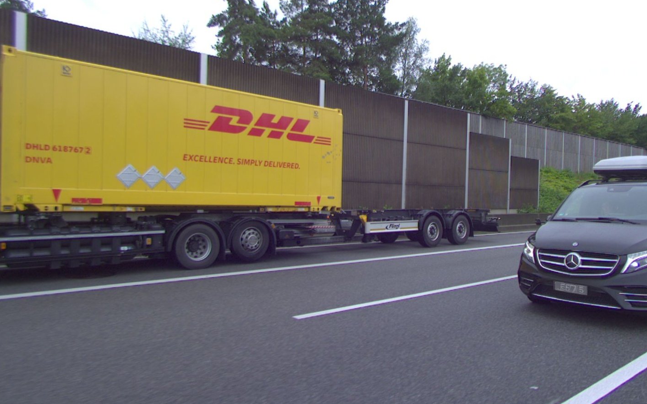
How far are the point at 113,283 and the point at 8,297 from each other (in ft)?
4.89

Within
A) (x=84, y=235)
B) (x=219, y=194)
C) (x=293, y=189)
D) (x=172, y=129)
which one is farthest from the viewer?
(x=293, y=189)

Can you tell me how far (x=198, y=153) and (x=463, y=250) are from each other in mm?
8208

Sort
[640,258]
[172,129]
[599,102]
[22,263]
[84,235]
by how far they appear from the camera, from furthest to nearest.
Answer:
1. [599,102]
2. [172,129]
3. [84,235]
4. [22,263]
5. [640,258]

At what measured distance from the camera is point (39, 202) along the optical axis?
8.81 metres

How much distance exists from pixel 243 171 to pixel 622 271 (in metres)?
7.96

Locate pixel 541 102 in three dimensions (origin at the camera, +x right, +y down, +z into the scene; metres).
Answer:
(26.88, -11.90, 54.10)

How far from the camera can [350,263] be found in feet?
35.9

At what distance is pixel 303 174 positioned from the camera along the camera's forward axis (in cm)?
1184

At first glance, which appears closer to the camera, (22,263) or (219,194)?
(22,263)

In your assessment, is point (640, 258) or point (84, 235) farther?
point (84, 235)

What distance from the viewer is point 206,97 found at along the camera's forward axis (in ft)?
33.7

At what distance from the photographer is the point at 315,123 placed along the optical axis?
1204cm

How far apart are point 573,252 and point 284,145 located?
7.44m

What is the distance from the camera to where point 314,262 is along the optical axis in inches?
431

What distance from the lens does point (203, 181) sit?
10.2 m

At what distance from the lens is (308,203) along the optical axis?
1196 centimetres

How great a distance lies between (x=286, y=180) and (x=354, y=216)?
4270 millimetres

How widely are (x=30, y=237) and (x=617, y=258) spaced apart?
365 inches

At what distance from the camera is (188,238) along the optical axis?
398 inches

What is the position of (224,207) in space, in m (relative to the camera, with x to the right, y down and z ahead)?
(-2.44, 0.13, 11.54)

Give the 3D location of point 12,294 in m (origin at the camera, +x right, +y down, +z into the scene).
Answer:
(-4.83, 1.39, 7.53)

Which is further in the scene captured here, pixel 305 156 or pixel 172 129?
pixel 305 156
